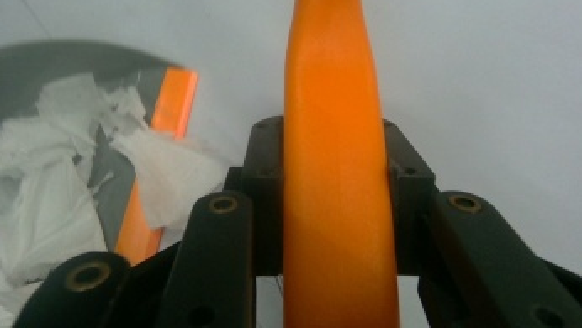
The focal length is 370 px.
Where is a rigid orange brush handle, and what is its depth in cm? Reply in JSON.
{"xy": [340, 256], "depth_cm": 7.2}
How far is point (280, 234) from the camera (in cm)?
7.9
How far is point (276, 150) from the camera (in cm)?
9.0
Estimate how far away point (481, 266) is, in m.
0.05
